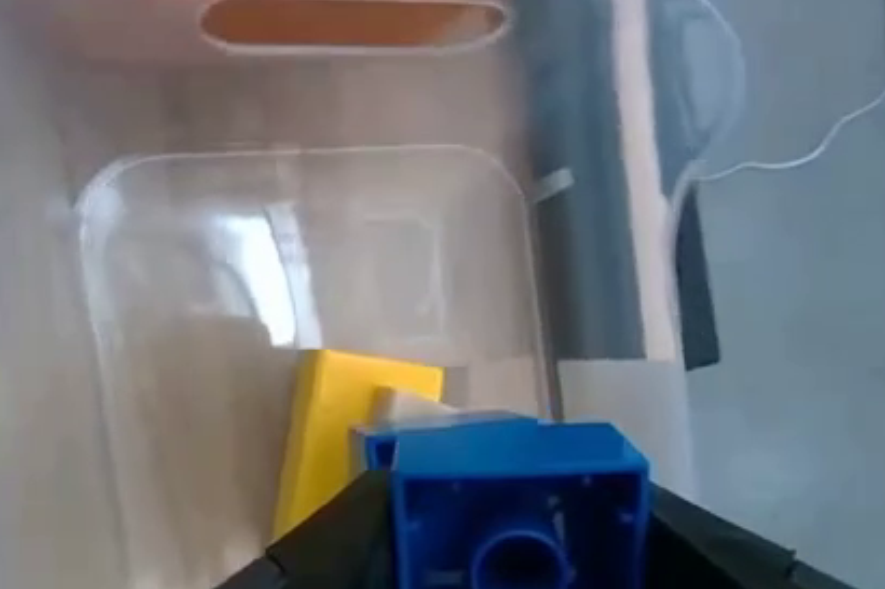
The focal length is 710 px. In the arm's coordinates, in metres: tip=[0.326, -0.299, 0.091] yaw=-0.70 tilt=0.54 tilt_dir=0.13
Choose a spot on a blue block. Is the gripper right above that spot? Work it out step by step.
Blue block: pixel (512, 570)
Going straight down, the gripper lands at: (507, 498)
Gap right in the image ≈ -0.008 m
Gap up in the image ≈ -0.006 m
Image right, in the arm's axes = (cos(yaw), sin(yaw)) = (cos(-0.70), sin(-0.70)) = (0.765, -0.644)
Image up, in the arm's axes = (-sin(yaw), cos(yaw)) = (0.644, 0.765)
Move = gap right × image right + gap up × image up = -0.008 × (0.765, -0.644) + (-0.006) × (0.644, 0.765) = (-0.010, 0.001) m
Goal = tip + move = (0.326, -0.299) + (-0.010, 0.001) = (0.316, -0.298) m
Distance to move = √((-0.010)² + 0.001²) = 0.010 m
Lined up (within 0.02 m)? 0.010 < 0.02, so yes
